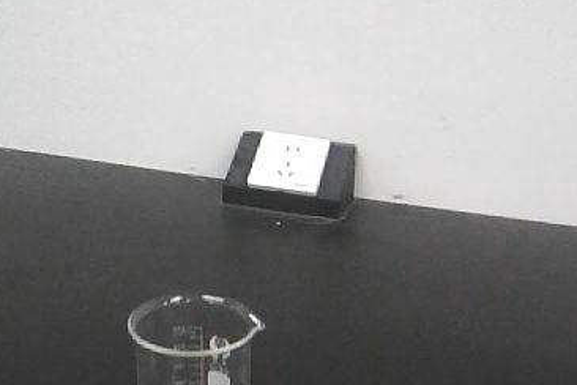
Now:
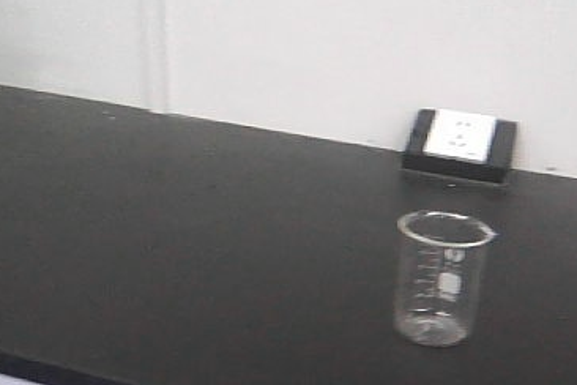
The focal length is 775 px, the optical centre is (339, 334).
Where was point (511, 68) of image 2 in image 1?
[343, 82]
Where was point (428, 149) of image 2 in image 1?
[251, 180]
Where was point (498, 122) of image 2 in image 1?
[332, 146]
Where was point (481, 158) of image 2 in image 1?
[312, 189]
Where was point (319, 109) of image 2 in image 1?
[127, 133]
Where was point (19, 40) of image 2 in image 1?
out of view
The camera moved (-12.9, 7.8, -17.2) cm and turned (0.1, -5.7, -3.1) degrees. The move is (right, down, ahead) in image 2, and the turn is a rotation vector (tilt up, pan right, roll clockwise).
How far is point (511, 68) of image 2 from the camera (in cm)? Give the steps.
In image 1: (343, 82)
Lens distortion: small
With the camera's turn undone = (343, 82) rotated by (-0.1, 5.7, 3.1) degrees = (434, 85)
Disparity in x = 434 - 511 = -77 px
Pixels from centre = 434 - 339 = 95 px
Depth = (focal length * move right - pixels from centre * move ahead) / disparity = (775 * (-12.9) - 95 * (-17.2)) / (-77) = (-9997.5 - (-1634)) / (-77) = -8363.5 / (-77) = 108.6 cm
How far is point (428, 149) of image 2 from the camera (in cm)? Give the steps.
In image 1: (251, 180)
Lens distortion: small
With the camera's turn undone = (251, 180) rotated by (-0.1, 5.7, 3.1) degrees = (337, 180)
Disparity in x = 337 - 428 = -91 px
Pixels from centre = 337 - 339 = -2 px
Depth = (focal length * move right - pixels from centre * move ahead) / disparity = (775 * (-12.9) - (-2) * (-17.2)) / (-91) = (-9997.5 - 34.4) / (-91) = -10031.9 / (-91) = 110.2 cm
